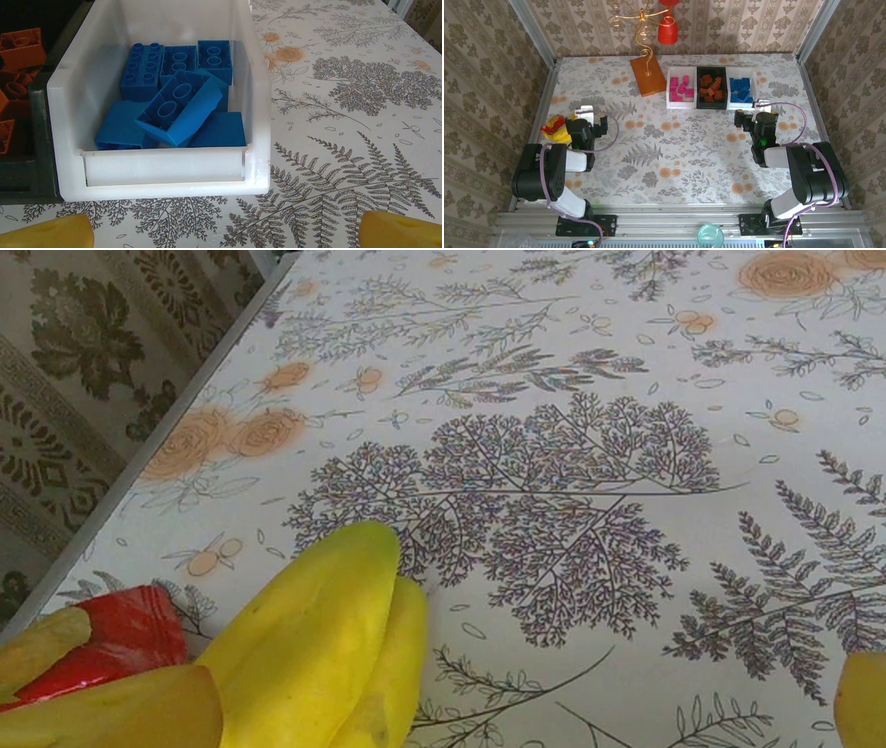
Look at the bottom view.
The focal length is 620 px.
[request] how far in front of the tool tip is the banana toy at (326, 670), along the approach
[cm] Leave out the unit.
[reply] 2.9
[request] Is the banana toy at (326, 670) left or right of the gripper, and by how much in cm?
[reply] left by 4.2
